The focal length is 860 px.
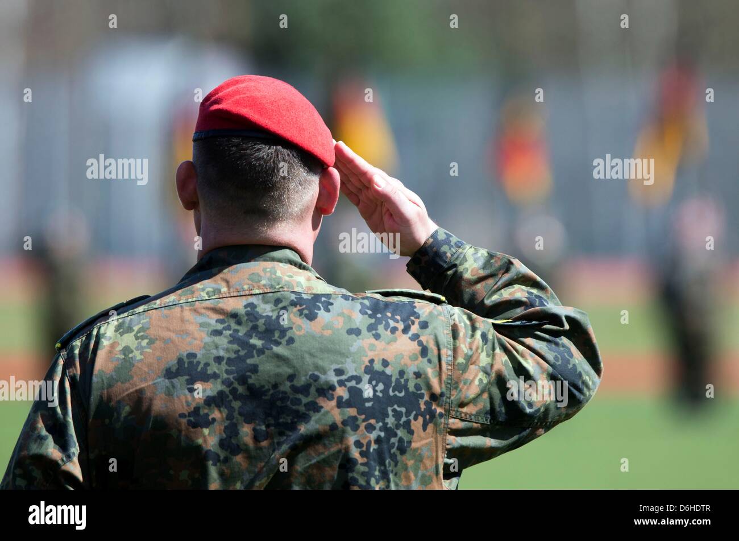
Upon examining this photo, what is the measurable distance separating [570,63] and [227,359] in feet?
103

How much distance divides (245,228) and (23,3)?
111ft

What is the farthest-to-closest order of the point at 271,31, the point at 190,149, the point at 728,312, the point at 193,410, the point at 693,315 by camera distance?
the point at 271,31 → the point at 728,312 → the point at 190,149 → the point at 693,315 → the point at 193,410

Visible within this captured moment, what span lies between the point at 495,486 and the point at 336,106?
11.7m

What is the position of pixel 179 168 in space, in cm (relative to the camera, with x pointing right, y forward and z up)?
(-46, 207, 24)

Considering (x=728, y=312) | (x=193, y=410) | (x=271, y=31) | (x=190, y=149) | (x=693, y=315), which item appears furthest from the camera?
(x=271, y=31)

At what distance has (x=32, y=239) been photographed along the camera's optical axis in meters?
23.0

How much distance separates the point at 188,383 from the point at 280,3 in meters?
29.9

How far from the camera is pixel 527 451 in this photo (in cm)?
934

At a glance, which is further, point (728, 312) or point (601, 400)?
point (728, 312)

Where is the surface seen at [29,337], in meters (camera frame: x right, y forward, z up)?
(-7.12, 18.05, -1.40)

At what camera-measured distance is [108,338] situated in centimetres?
196

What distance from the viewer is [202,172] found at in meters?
2.07

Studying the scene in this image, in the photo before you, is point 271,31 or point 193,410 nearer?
point 193,410

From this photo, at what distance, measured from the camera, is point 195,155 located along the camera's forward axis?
2.12 metres

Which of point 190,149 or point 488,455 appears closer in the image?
point 488,455

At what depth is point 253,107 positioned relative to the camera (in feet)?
6.71

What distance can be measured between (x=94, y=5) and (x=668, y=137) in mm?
24459

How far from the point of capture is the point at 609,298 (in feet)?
81.4

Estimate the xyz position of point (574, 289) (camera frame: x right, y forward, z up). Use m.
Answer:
(5.22, 21.95, -0.49)

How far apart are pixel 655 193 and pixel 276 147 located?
72.6 ft

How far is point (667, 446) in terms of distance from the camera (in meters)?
9.14

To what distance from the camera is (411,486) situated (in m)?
1.97
